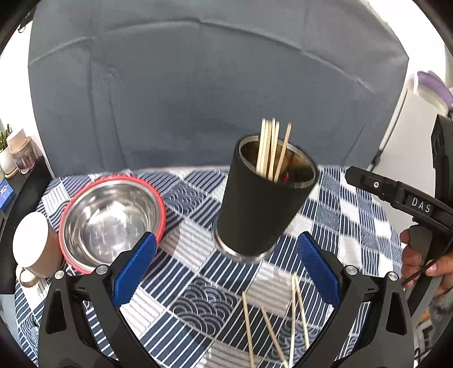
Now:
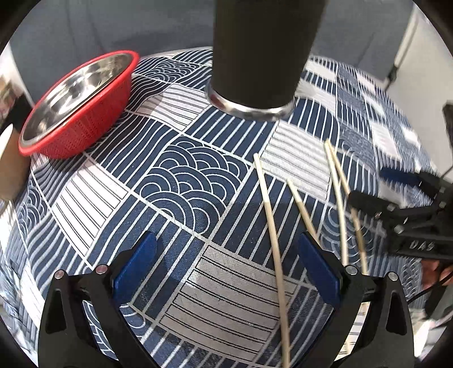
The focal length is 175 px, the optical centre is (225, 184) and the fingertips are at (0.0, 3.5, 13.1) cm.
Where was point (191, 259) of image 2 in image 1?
[205, 347]
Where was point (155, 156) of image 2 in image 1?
[180, 289]
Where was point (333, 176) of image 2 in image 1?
[292, 300]
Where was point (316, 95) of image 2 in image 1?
[296, 227]
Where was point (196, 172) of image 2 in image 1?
[207, 303]
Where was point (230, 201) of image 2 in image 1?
[226, 319]
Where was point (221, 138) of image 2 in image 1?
[222, 279]
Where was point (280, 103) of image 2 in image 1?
[264, 250]
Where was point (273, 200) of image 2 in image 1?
[251, 318]
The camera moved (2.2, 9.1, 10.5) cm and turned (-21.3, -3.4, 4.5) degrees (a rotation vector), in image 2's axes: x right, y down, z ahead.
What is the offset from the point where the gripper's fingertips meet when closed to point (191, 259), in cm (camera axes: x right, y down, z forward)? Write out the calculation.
Match in image 1: (205, 347)
Lens distortion: too large to triangulate
Depth ~ 11.1 cm
Right of the camera ~ -2.4 cm
Down from the camera ~ 5.2 cm
Offset = (right, down, depth) - fingertips = (-2.4, 5.2, 11.1) - (0.0, 3.5, 13.1) = (-2.4, 1.7, -2.0) cm
Between the fingers? maybe
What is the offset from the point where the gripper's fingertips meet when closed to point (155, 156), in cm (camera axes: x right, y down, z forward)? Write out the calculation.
Match in image 1: (180, 289)
Lens distortion: too large to triangulate
Depth ~ 14.7 cm
Right of the camera ~ -6.4 cm
Down from the camera ~ -2.5 cm
Offset = (right, down, depth) - fingertips = (-6.4, -2.5, 14.7) - (0.0, 3.5, 13.1) = (-6.4, -6.0, 1.6) cm
Between the fingers? no
